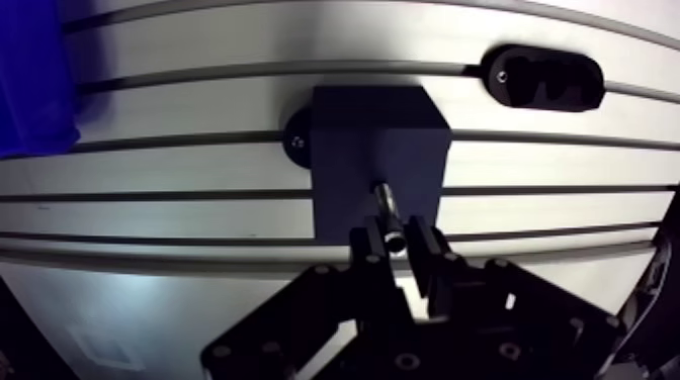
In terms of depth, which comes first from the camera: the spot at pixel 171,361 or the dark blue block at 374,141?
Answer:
the dark blue block at 374,141
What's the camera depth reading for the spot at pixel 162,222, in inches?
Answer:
12.5 inches
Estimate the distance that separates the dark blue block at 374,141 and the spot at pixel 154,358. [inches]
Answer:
16.1 inches
